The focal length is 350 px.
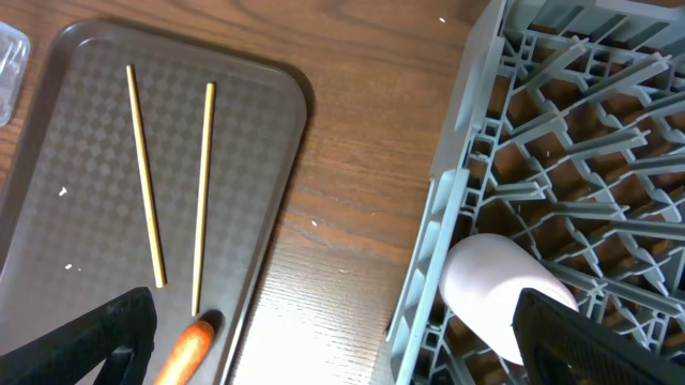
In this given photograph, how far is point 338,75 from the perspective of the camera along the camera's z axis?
0.354 meters

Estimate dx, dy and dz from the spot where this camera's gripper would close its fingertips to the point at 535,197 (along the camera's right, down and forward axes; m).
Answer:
(0.142, -0.030, 0.155)

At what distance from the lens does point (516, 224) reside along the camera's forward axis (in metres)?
0.315

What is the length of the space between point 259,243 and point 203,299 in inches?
3.32

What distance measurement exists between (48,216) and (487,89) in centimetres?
46.1

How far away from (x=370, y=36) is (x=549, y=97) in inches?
7.10

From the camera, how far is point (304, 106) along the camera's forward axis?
0.353 meters

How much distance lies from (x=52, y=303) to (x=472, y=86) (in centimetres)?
47.7

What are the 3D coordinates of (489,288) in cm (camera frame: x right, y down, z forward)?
(9.3, 6.0, 21.4)

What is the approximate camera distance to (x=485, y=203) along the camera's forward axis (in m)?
0.316

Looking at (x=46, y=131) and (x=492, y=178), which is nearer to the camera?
(x=492, y=178)

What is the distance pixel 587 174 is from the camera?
1.010 feet

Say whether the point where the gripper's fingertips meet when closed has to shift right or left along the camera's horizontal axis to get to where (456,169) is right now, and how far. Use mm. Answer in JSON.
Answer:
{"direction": "right", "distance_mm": 82}

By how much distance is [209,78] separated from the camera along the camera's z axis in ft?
1.205

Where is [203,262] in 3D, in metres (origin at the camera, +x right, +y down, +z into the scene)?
(-0.141, 0.075, 0.360)

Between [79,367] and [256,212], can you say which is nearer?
[79,367]

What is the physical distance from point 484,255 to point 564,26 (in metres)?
0.224

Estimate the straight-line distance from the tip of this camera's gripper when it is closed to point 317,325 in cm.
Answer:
27.2

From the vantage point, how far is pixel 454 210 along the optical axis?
0.236 meters

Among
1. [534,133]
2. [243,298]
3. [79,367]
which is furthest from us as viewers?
[243,298]

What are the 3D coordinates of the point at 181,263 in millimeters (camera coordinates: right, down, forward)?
(-166, 77, 363)

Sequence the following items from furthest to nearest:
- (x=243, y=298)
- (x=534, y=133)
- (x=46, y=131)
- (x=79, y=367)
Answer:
(x=46, y=131), (x=243, y=298), (x=534, y=133), (x=79, y=367)

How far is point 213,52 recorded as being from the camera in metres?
0.368

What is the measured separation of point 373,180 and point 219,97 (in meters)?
0.183

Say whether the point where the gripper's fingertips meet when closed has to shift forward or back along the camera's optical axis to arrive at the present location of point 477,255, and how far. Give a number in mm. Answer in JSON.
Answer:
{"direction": "forward", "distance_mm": 153}

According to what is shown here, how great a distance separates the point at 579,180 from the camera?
315 millimetres

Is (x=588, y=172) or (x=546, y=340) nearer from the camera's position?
(x=546, y=340)
